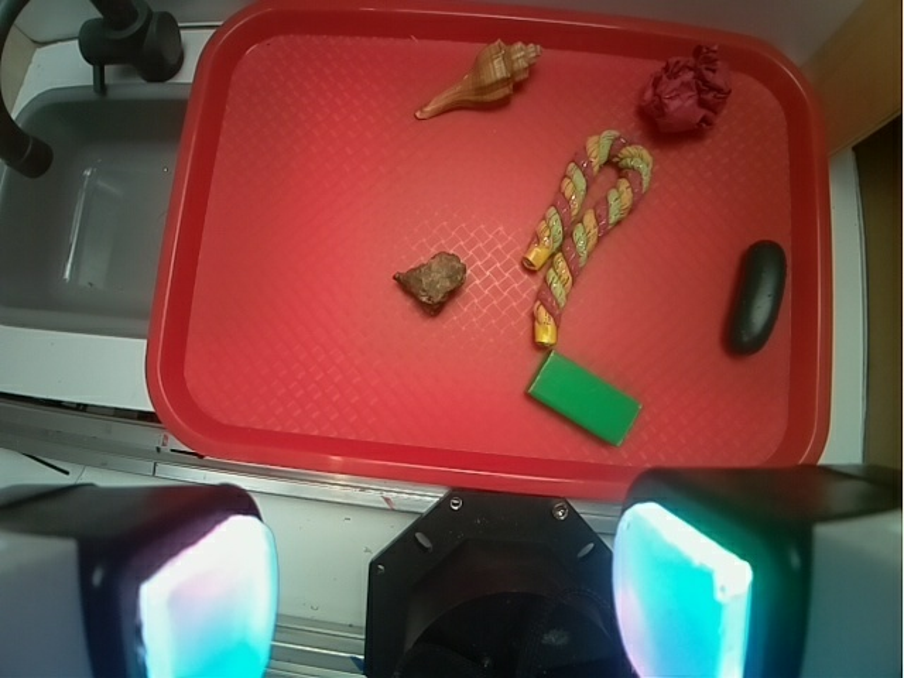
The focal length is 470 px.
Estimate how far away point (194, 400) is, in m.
0.28
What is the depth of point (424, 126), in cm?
29.4
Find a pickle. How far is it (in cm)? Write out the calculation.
Position in the image: (756, 295)
Edge pixels: (743, 355), (771, 241)
Size in pixels = sqrt((771 - 743)^2 + (355 - 241)^2) = 117 px
Real size ≈ 7.0 cm
Depth = focal length * real size / size in pixels = 470 * 7.0 / 117 = 28.1 cm
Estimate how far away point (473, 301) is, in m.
0.28
